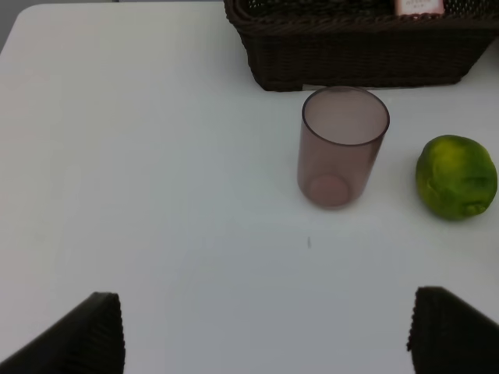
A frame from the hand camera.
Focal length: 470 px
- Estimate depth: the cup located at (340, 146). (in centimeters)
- 35.5cm.
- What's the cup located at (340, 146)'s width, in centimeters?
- 6.4cm.
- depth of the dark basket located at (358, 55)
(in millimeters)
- 485mm.
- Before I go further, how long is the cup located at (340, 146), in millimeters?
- 108mm.
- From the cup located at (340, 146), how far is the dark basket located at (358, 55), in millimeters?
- 171mm.
